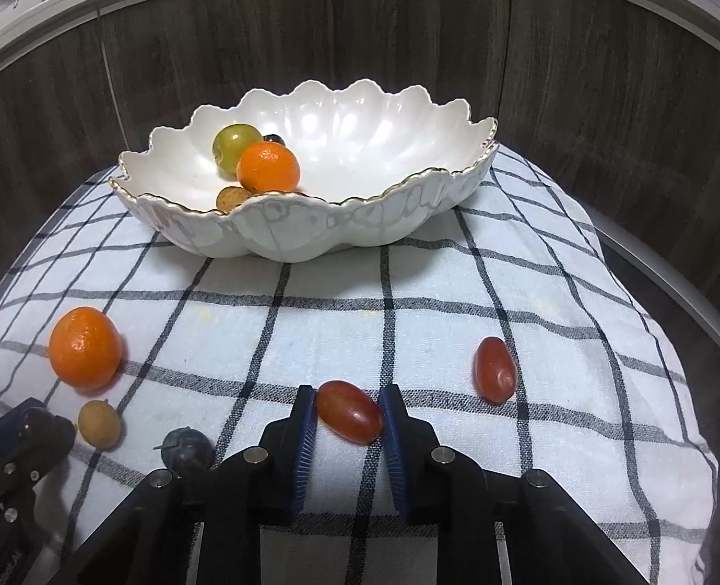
Relative to the red grape located at 350,411, the tan fruit located at 232,197 is further back by 0.09 m.
Relative to the white scalloped bowl located at 375,219, the green fruit located at 236,142 is further back by 0.10 m.
Relative to point 483,395, point 165,108 is further back by 0.28 m.
Relative to point 500,482, point 326,390 is further back by 0.05 m.
Along the optical axis, point 435,426 lies beyond point 300,539 by 0.03 m.
The distance from the camera to point 419,508 is 0.06 m.
